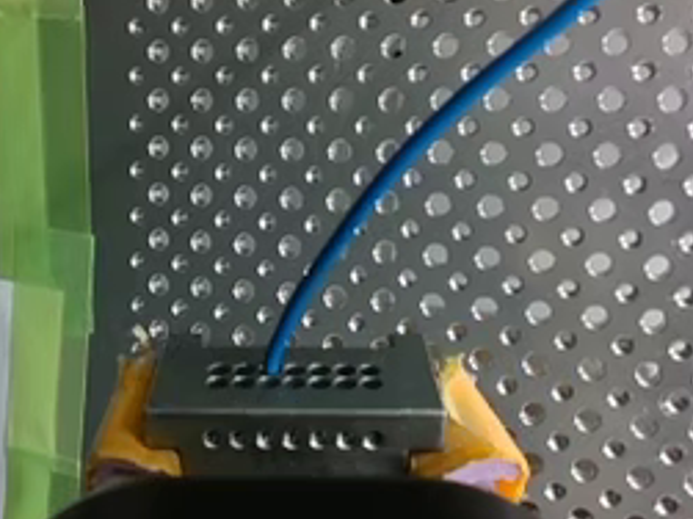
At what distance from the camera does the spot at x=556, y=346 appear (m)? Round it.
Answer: 0.33 m
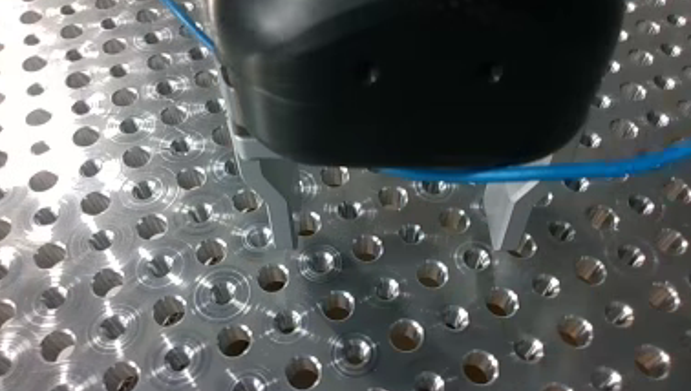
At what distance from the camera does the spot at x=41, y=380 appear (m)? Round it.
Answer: 0.14 m
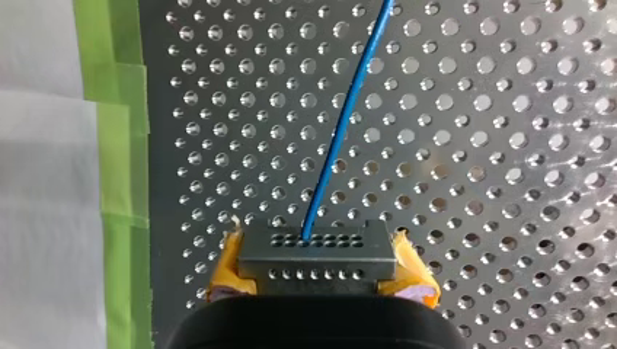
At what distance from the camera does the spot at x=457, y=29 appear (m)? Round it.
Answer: 0.24 m
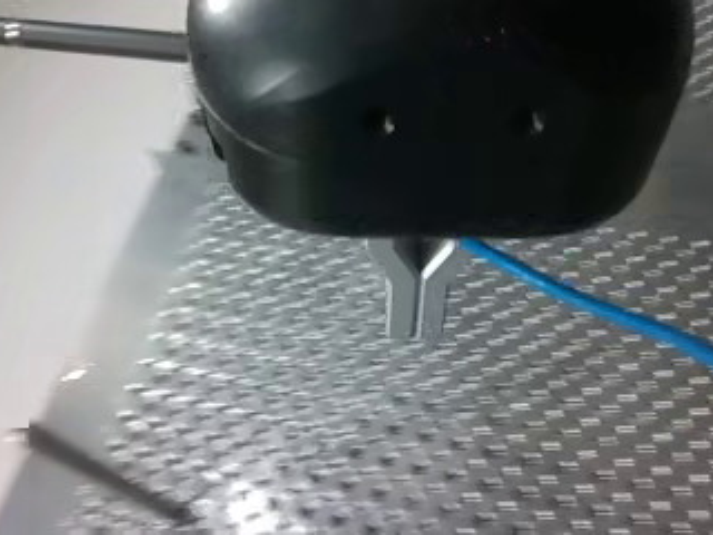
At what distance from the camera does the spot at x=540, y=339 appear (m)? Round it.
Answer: 0.43 m
